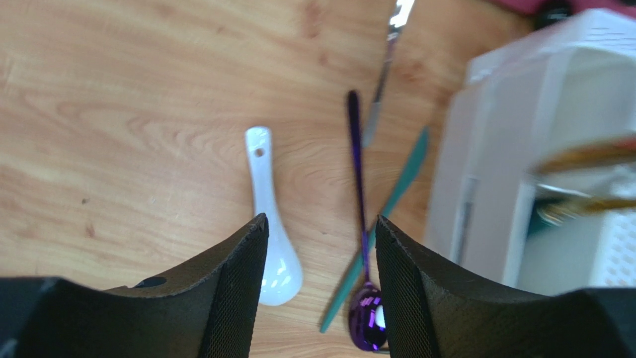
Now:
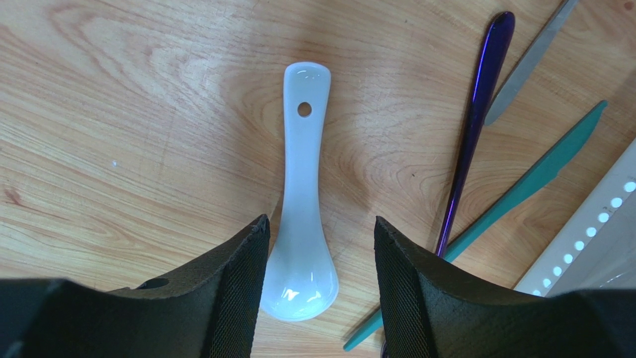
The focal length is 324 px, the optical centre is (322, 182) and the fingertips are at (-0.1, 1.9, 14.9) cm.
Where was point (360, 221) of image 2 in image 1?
[307, 219]
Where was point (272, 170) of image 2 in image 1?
[246, 192]
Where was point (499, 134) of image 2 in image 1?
[374, 151]
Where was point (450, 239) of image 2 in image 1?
[370, 225]
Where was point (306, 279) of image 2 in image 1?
[276, 269]
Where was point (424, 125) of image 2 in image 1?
[329, 152]
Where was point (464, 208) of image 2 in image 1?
[371, 202]
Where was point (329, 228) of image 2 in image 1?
[288, 228]
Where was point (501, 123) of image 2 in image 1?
[373, 145]
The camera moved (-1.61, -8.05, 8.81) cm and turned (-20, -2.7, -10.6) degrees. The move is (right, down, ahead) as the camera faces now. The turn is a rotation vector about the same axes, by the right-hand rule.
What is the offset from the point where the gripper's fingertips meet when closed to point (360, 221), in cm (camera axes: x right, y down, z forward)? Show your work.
Same point in image 1: (307, 219)
Lens distortion: small
With the camera's turn undone = (307, 219) rotated by (20, 2.7, 10.6) degrees = (326, 103)
Shift in y = 103 − 221 = -118 px
Pixels from centre = 103 − 182 = -79 px
Depth = (focal length × move down − pixels from centre × move ahead) ÷ shift = (324 × (-8.05) − (-79) × 8.81) ÷ (-118) = (-2608.2 − (-695.99)) ÷ (-118) = -1912.21 ÷ (-118) = 16.2 cm
Right of the camera = (x − centre x) × depth ÷ focal length = (360 − 322) × 16.2 ÷ 324 = 1.9 cm
Down from the camera = (y − centre y) × depth ÷ focal length = (221 − 182) × 16.2 ÷ 324 = 1.9 cm
Offset = (right, down, depth) − fingertips = (1.9, 1.9, 16.2) − (-0.1, 1.9, 14.9) = (2.0, 0.0, 1.3) cm
Between the fingers? maybe
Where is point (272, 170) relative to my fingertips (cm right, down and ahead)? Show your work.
Same point in image 1: (246, 192)
Lens distortion: small
With the camera's turn undone = (246, 192) rotated by (20, 2.7, 10.6) degrees = (268, 63)
Shift in y = 63 − 170 = -107 px
Pixels from centre = 63 − 182 = -119 px
Depth = (focal length × move down − pixels from centre × move ahead) ÷ shift = (324 × (-8.05) − (-119) × 8.81) ÷ (-107) = (-2608.2 − (-1048.39)) ÷ (-107) = -1559.81 ÷ (-107) = 14.6 cm
Right of the camera = (x − centre x) × depth ÷ focal length = (272 − 322) × 14.6 ÷ 324 = -2.3 cm
Down from the camera = (y − centre y) × depth ÷ focal length = (170 − 182) × 14.6 ÷ 324 = -0.5 cm
Offset = (right, down, depth) − fingertips = (-2.3, -0.5, 14.6) − (-0.1, 1.9, 14.9) = (-2.2, -2.4, -0.3) cm
Between the fingers? no
